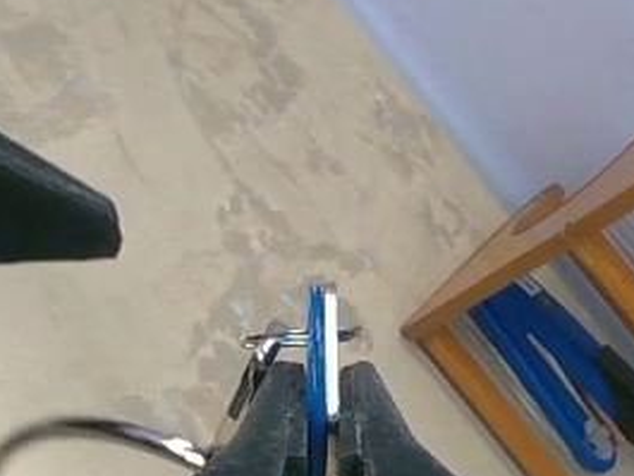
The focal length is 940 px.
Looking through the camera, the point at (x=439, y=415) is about 0.581 m away.
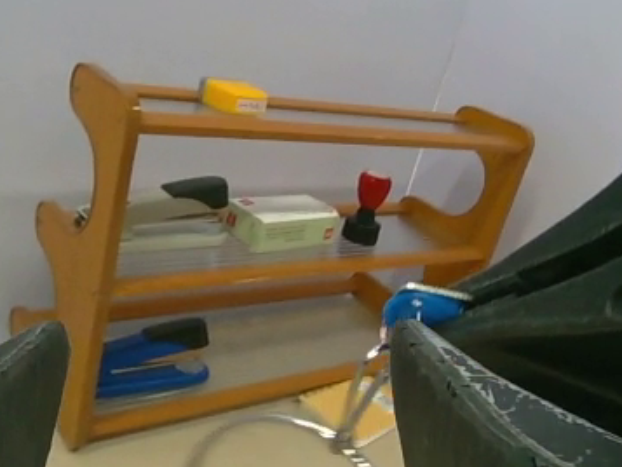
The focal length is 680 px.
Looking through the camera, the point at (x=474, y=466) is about 0.094 m away.
